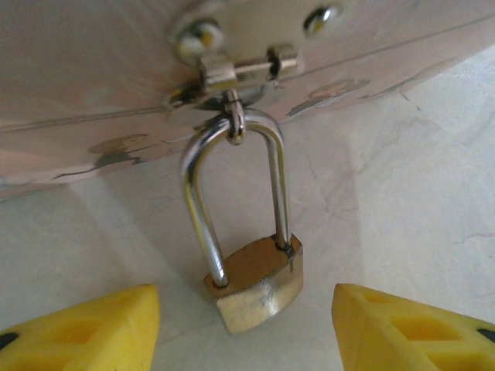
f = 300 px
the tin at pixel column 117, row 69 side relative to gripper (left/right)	left
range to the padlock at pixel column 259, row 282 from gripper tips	11 millimetres
